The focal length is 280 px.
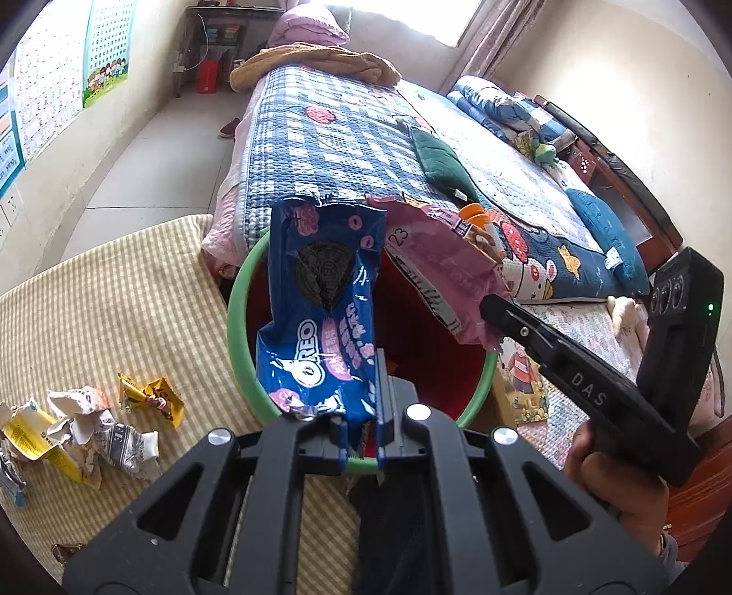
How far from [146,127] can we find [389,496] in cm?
190.1

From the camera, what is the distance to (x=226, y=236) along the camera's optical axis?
298mm

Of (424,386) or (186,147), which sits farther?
(186,147)

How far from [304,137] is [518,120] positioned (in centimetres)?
160.2

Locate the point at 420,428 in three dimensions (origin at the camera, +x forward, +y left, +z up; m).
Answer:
(0.074, -0.016, -0.037)

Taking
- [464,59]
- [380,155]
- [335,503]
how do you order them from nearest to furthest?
[335,503], [380,155], [464,59]

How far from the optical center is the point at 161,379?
0.652ft

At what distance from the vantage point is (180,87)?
1276 mm

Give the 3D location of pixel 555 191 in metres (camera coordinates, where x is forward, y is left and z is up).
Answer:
(1.230, -1.053, 0.578)

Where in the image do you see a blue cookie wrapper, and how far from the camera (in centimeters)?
(321, 311), 11.7 centimeters

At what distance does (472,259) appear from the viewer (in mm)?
180

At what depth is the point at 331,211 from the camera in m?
0.132

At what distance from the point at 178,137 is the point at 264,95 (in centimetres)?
89.2

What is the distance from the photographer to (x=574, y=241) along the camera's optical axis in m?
0.871

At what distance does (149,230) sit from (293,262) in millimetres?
316

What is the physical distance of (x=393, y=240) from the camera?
0.610 ft

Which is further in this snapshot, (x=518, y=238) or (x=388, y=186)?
(x=518, y=238)

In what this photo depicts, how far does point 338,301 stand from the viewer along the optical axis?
0.391 ft
